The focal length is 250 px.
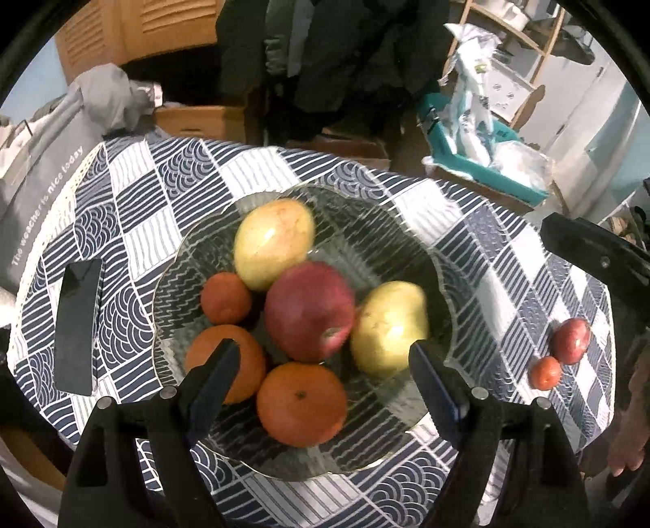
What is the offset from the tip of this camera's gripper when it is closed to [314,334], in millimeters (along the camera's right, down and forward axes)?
(-6, 6, 33)

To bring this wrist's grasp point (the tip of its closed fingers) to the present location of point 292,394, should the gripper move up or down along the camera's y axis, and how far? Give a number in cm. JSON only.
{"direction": "down", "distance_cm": 4.4}

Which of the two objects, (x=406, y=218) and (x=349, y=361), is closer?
(x=349, y=361)

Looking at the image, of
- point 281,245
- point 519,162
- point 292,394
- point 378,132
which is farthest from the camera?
point 378,132

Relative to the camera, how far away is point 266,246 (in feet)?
0.61

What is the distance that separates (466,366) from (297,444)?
16.8 centimetres

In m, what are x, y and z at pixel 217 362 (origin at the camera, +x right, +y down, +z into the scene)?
(-0.042, 0.035, 0.089)

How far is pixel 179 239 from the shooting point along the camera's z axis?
0.23 meters

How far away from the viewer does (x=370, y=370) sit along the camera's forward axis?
17.3 cm

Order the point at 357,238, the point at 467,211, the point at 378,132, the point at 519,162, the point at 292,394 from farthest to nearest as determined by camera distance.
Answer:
the point at 378,132, the point at 519,162, the point at 467,211, the point at 357,238, the point at 292,394

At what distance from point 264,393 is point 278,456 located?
65 mm

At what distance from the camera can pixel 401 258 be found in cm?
22.6

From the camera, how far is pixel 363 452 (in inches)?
6.87

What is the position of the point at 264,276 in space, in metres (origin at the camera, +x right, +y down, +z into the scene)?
(-0.046, 0.002, 0.192)

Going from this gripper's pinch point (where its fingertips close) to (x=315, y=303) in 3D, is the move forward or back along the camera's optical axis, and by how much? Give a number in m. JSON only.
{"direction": "forward", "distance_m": 0.033}

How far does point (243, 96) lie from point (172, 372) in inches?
26.54

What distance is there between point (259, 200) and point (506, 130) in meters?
0.77

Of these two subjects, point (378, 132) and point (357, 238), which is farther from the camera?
point (378, 132)

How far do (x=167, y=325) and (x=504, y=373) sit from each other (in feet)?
1.21

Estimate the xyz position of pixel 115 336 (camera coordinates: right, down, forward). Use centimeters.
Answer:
(-21.2, 6.4, 18.4)

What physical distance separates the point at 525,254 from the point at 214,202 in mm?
438

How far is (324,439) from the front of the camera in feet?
0.48

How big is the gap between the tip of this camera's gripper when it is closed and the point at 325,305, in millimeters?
38

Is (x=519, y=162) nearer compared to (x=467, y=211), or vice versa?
(x=467, y=211)

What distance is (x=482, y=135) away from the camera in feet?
1.37

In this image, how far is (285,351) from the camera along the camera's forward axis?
17.0 cm

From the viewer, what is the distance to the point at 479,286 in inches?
9.66
